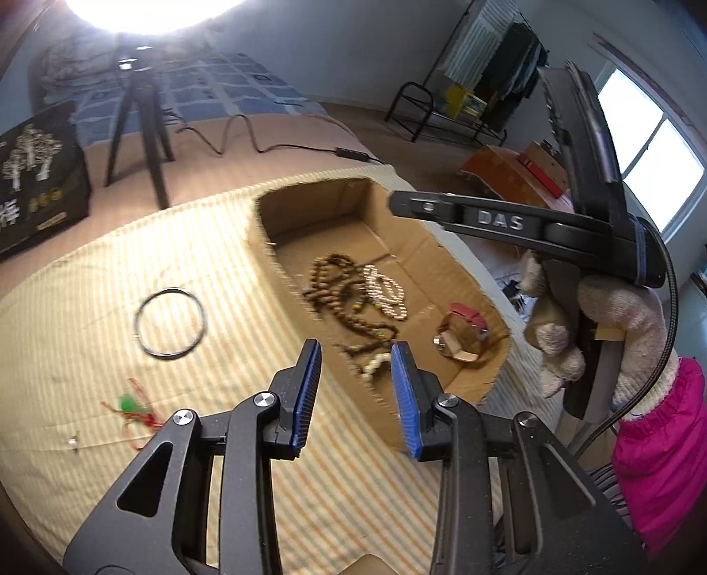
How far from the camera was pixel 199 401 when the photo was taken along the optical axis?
17.0 cm

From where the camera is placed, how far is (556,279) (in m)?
0.125

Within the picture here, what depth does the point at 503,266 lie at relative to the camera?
112.7 centimetres

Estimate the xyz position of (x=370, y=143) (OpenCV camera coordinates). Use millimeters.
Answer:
(91, -749, 1377)

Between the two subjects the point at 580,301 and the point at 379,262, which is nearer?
the point at 580,301

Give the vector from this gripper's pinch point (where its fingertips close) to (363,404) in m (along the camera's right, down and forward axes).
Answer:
(0.008, 0.062, 0.064)

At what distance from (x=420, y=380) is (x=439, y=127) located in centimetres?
266.7

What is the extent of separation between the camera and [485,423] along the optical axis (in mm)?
68

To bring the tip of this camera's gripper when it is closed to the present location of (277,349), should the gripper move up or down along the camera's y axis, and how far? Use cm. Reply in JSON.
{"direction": "down", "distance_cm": 2.6}

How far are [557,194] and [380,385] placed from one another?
1.850 metres

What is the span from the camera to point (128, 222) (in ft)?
0.764

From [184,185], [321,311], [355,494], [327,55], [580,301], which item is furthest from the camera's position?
[327,55]

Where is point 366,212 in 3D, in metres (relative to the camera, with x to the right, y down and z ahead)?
(0.016, -0.085, 0.346)

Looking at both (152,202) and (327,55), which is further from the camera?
(327,55)

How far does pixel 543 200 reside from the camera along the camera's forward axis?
1200 mm

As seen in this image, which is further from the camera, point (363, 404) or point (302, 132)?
point (302, 132)

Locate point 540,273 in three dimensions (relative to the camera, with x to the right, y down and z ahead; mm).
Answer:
(111, -3, 135)

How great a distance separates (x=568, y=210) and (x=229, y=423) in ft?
6.699

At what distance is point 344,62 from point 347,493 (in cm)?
202.1

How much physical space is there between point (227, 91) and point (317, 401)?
0.786 metres

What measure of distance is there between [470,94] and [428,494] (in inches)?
91.43

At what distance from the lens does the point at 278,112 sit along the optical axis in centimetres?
54.5

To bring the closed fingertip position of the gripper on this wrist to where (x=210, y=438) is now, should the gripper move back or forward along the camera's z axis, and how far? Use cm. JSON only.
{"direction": "back", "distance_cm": 6.7}

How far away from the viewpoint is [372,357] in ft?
0.804

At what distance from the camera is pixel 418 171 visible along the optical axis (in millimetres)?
1384

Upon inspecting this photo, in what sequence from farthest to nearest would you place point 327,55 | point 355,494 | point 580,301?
point 327,55, point 355,494, point 580,301

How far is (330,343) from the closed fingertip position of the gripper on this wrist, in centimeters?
5.4
